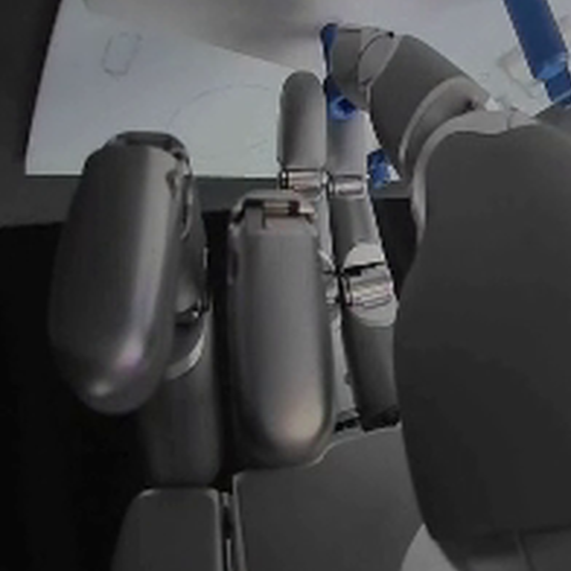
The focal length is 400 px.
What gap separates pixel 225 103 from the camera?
0.569ft

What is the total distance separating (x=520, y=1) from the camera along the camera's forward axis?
102 mm

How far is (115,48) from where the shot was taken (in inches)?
4.91

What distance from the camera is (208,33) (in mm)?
112

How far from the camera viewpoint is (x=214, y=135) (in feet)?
0.647

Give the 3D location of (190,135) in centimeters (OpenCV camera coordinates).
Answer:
(-4.9, -5.6, 19.0)

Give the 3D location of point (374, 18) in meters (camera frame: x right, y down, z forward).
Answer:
(0.028, -0.076, 0.123)

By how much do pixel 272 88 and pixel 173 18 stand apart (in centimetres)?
7.5

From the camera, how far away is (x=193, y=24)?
0.108 m

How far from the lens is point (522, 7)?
0.333ft

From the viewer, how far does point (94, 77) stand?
0.441 feet

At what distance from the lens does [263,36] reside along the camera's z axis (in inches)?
4.71

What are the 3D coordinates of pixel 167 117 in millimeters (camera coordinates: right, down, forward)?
(-56, -57, 172)
